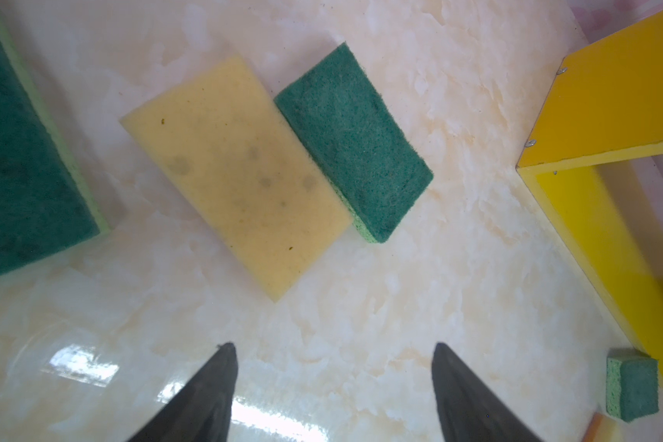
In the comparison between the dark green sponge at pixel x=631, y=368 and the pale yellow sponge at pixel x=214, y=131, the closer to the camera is the pale yellow sponge.
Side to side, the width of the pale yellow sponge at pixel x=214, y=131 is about 6.7 centimetres.
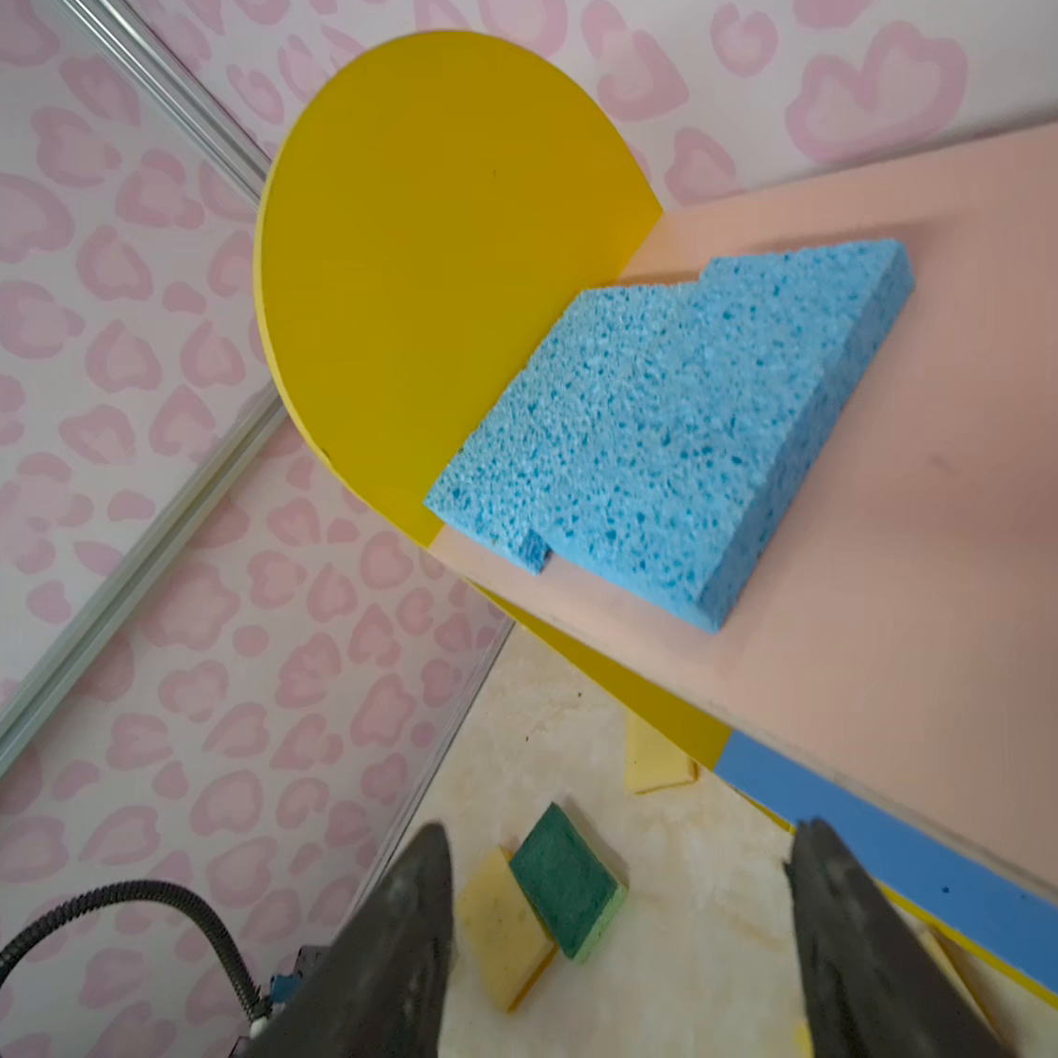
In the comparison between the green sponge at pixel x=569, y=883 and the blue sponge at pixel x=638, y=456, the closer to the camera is the blue sponge.
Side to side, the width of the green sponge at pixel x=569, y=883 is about 7.5 centimetres.
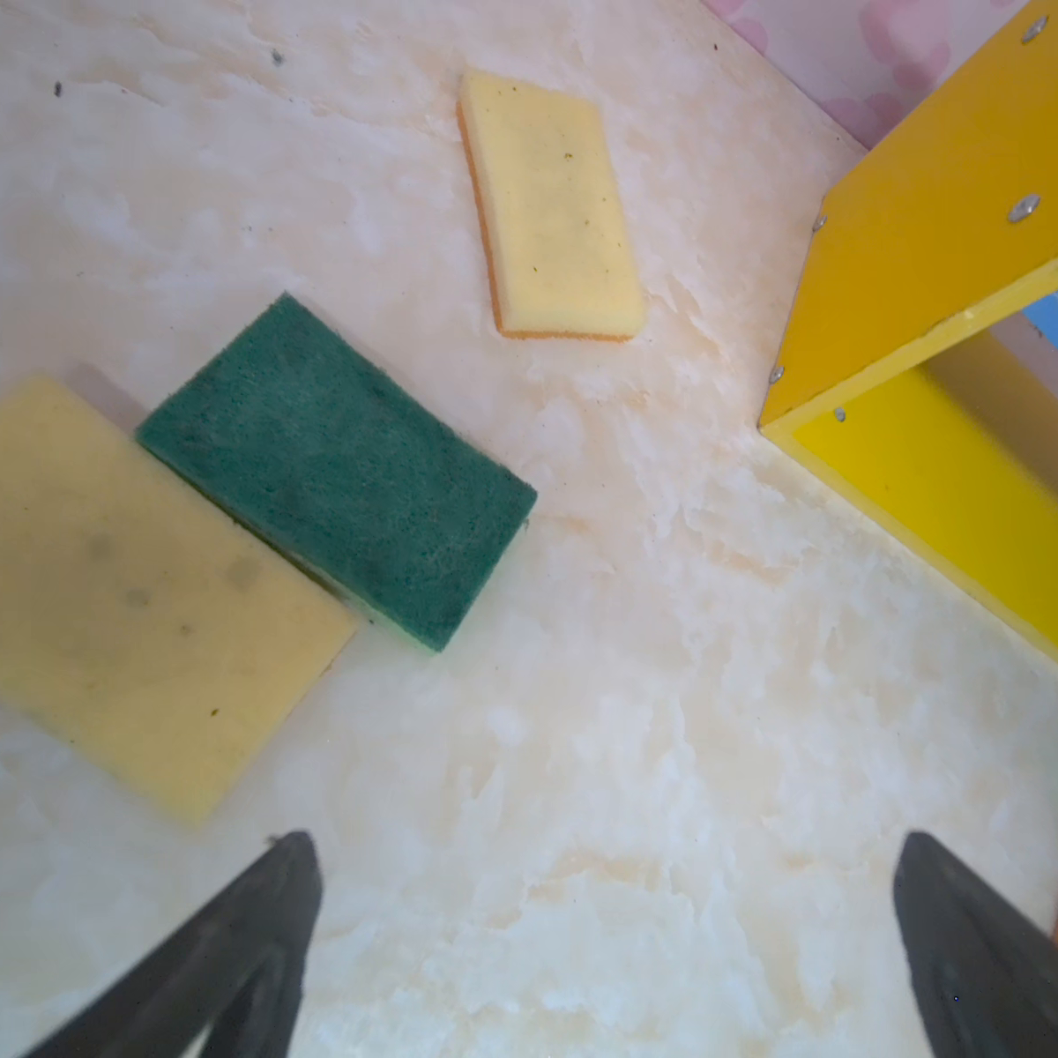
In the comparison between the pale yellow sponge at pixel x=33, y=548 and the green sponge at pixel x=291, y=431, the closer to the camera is the pale yellow sponge.
